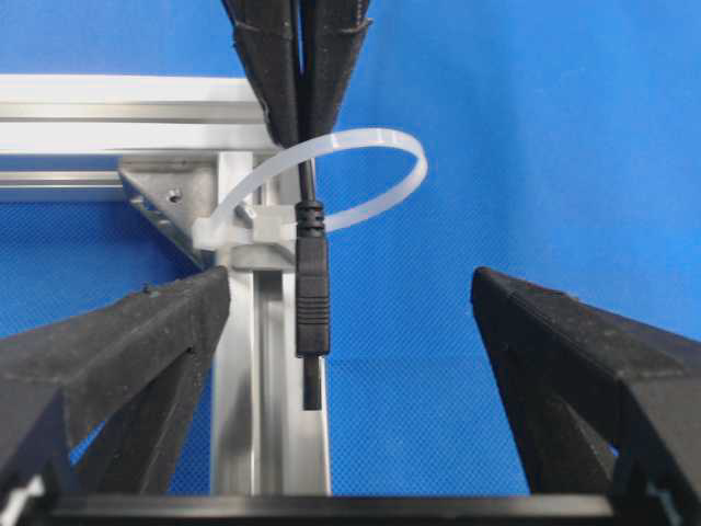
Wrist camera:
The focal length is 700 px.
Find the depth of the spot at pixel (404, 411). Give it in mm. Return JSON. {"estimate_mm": 213}
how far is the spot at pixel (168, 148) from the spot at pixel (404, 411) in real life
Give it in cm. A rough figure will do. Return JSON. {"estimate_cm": 11}
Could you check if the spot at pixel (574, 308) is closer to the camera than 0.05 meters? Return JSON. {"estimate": false}
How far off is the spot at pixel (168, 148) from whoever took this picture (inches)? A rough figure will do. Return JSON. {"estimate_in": 8}
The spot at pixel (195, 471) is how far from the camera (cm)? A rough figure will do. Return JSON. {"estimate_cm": 20}
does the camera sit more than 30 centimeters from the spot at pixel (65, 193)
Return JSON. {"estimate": false}
